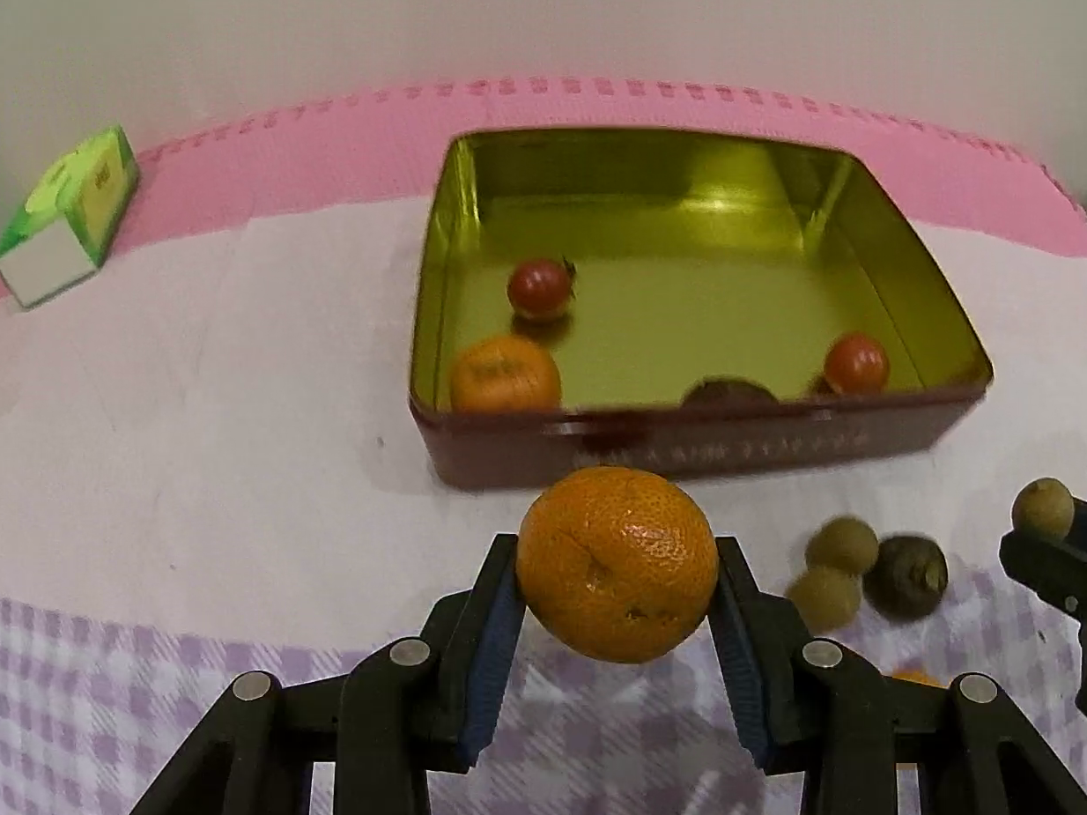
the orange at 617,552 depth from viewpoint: 9.5 cm
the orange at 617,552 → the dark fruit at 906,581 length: 14.1 cm
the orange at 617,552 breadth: 3.9 cm
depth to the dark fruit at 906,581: 17.4 cm
